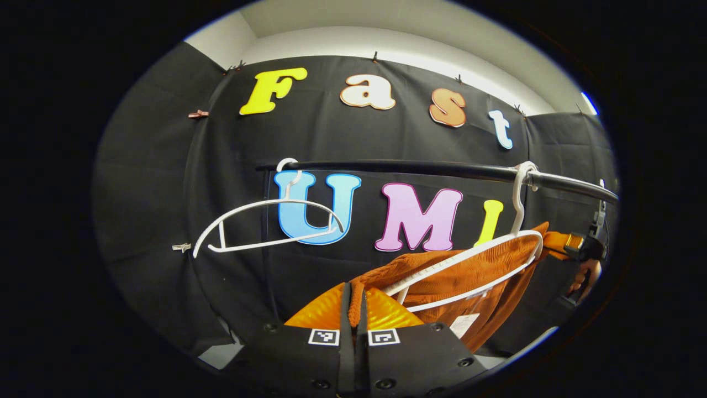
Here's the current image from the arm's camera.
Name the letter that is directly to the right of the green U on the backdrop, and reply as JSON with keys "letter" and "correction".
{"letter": "M", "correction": "The U is blue, not green."}
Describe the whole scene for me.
A fisheye view shows a dark rail in front of a black cloth backdrop decorated with colourful letters. White hangers hang from the rail, and a rust-coloured garment is on the right. A gripper with orange fingers and small black-and-white markers reaches in from the bottom.
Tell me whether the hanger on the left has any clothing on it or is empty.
The hanger on the left is empty.
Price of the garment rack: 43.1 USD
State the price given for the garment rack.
43.1 USD
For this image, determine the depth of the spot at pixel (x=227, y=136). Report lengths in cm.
It's about 58.7 centimetres away.
